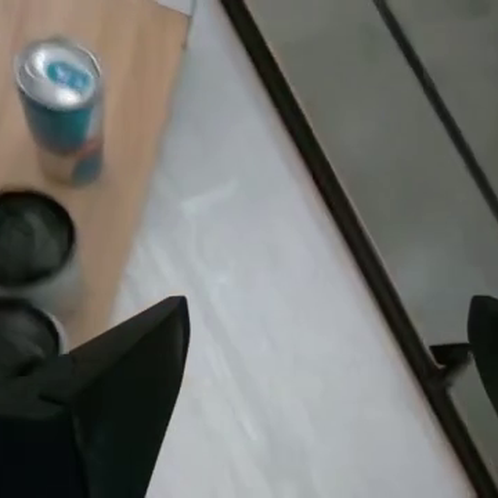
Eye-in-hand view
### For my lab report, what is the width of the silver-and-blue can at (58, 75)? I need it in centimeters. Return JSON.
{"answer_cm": 5.3}

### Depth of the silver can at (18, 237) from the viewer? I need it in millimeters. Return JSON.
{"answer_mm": 235}

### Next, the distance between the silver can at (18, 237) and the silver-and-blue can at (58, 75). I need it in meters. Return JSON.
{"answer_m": 0.114}

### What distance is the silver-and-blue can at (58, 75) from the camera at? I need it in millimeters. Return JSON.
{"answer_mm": 282}

